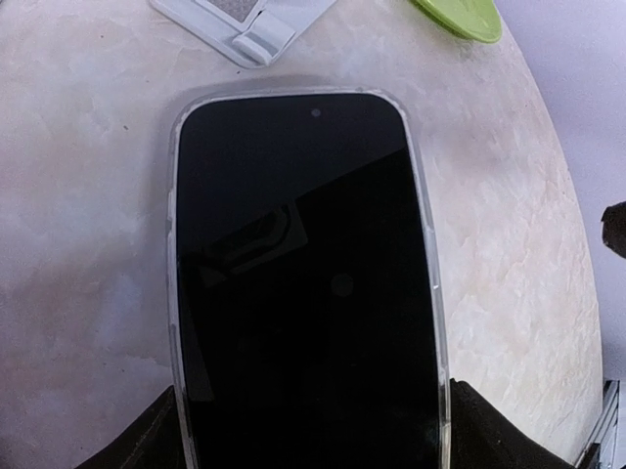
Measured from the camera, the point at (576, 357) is 238 mm away.
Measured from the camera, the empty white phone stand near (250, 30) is 117 mm away.
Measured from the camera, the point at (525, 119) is 251 mm away.
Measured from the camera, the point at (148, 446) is 61 mm away.
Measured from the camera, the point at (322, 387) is 90 mm away.
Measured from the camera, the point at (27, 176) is 84 mm away.
